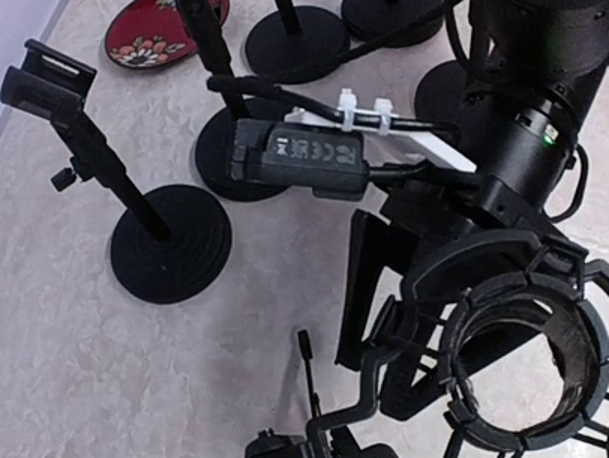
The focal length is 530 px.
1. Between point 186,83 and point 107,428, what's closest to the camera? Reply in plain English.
Pretty sure it's point 107,428.
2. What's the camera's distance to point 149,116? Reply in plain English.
54.0 cm from the camera.
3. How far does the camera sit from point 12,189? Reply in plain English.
52.9 cm.
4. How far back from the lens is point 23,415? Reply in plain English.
40.5 cm from the camera.
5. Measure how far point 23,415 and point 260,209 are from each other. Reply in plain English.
My estimate is 28.4 cm.
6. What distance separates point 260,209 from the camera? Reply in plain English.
The depth is 46.4 cm.
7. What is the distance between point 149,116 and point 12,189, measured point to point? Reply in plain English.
I get 17.6 cm.
